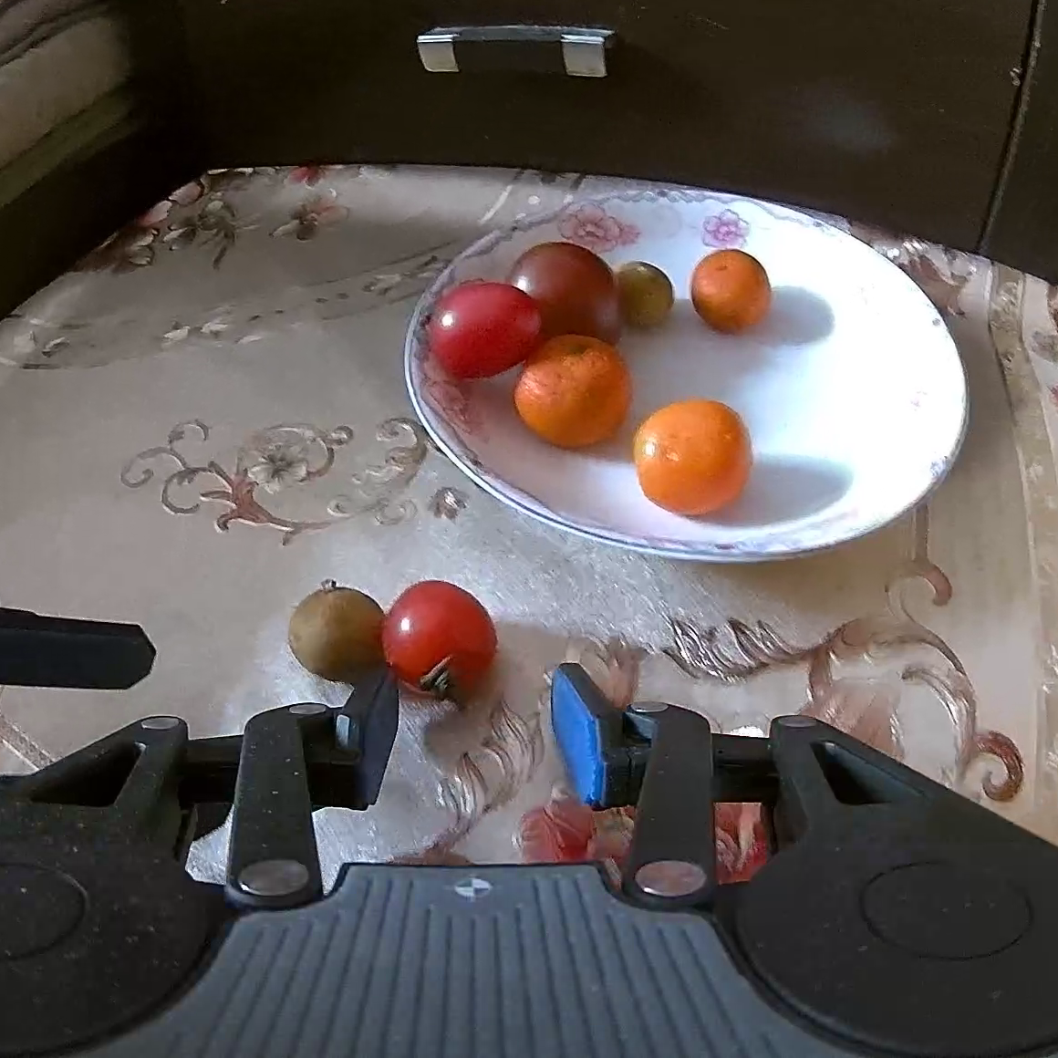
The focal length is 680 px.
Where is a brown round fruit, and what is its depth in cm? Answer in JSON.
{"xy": [335, 631], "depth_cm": 17.0}
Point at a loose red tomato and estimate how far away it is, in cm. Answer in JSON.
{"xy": [440, 637], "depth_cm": 16.1}
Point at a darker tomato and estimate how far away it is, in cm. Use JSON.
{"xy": [570, 288], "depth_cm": 20.7}
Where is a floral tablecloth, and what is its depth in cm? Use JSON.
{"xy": [109, 511], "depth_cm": 23.3}
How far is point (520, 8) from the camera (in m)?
0.247
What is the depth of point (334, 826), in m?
0.156
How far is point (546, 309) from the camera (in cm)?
20.9
